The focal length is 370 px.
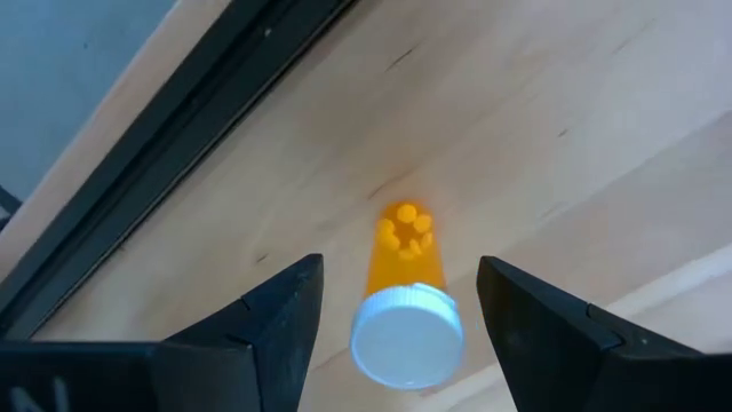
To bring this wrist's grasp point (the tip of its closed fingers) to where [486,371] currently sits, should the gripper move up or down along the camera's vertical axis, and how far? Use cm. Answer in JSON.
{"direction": "down", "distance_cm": 5.8}

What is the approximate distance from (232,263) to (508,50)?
137 mm

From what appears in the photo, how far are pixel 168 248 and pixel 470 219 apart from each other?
0.13m

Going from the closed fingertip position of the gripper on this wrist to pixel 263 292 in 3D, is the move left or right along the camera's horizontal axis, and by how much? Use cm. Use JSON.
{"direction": "left", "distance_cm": 3.2}

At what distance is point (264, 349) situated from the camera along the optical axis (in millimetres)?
61

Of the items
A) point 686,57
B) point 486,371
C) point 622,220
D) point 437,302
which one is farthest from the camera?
point 486,371

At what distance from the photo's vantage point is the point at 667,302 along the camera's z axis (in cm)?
15.3

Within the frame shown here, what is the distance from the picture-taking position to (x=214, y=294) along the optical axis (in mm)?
170

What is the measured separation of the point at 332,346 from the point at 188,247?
80 mm

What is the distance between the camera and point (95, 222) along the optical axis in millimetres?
147

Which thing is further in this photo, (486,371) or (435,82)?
(486,371)

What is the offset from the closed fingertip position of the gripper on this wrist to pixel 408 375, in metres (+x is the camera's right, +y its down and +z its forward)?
(0.000, 0.023, -0.017)

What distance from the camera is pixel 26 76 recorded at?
2.548 ft

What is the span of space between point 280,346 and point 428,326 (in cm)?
3.6

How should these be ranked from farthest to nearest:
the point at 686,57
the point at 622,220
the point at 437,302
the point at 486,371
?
the point at 486,371 > the point at 622,220 > the point at 686,57 > the point at 437,302

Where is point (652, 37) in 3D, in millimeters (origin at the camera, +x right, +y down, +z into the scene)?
(90, -55, 117)

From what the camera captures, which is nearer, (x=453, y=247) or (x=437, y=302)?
(x=437, y=302)

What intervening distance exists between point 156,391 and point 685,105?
0.537 feet

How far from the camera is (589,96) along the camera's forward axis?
0.410 feet

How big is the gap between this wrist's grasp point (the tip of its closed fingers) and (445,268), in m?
0.05

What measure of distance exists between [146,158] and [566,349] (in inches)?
5.66

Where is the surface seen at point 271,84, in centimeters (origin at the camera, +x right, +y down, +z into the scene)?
(-3.5, -4.4, 13.2)

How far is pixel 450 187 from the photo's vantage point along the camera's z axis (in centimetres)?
14.1

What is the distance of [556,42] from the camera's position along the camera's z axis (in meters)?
0.12

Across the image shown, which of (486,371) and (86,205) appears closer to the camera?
(86,205)

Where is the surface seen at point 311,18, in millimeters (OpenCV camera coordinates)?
(-18, -59, 113)

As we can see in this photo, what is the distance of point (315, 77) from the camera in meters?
0.13
